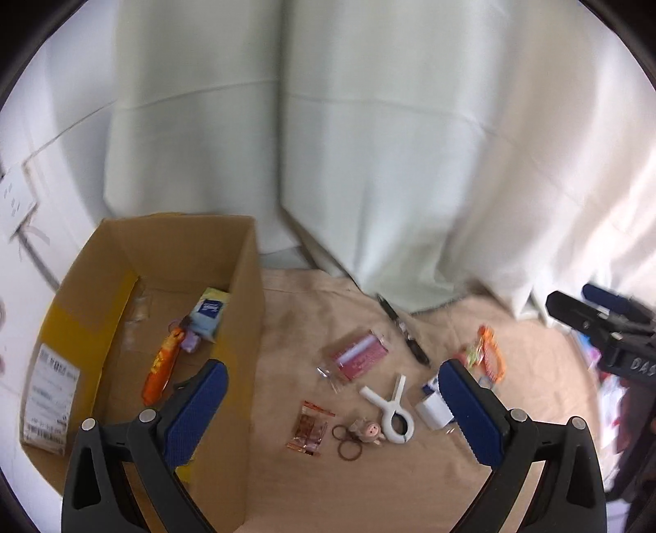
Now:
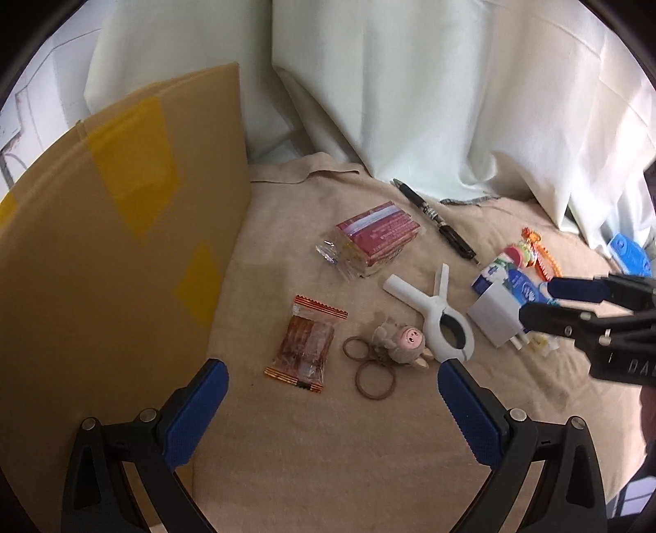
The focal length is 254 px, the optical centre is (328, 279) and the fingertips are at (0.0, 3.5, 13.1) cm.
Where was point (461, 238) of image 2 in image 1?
[421, 348]
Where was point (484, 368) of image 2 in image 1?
[420, 443]
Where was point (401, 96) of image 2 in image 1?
[389, 239]
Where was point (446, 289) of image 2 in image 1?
[400, 395]
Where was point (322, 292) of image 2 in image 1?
[319, 396]
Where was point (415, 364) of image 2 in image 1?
[373, 443]
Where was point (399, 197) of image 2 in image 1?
[379, 311]
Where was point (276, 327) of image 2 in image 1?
[291, 418]
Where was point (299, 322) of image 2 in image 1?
[306, 418]
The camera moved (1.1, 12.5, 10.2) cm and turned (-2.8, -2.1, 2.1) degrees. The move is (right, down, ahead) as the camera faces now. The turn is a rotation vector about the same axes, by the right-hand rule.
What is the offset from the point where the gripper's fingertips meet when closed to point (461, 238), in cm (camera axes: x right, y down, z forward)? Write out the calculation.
Match in image 1: (421, 348)
Lens distortion: too large to triangulate
Estimated depth ≈ 24.4 cm
Right of the camera ≈ 14.4 cm
Down from the camera ≈ -4.5 cm
Offset = (right, down, depth) − fingertips = (14.4, -4.5, 24.4) − (0.0, 3.5, 13.1) = (14.4, -8.0, 11.3) cm
If I closed now, would that point be between the fingertips? no
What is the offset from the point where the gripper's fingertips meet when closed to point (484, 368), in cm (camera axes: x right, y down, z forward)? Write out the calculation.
Match in image 1: (420, 443)
Lens distortion: too large to triangulate
Estimated depth ≈ 17.3 cm
Right of the camera ≈ 13.0 cm
Down from the camera ≈ 7.4 cm
Offset = (right, down, depth) − fingertips = (13.0, 7.4, 17.3) − (0.0, 3.5, 13.1) = (13.0, 3.9, 4.2) cm
If I closed now, would that point be between the fingertips? no
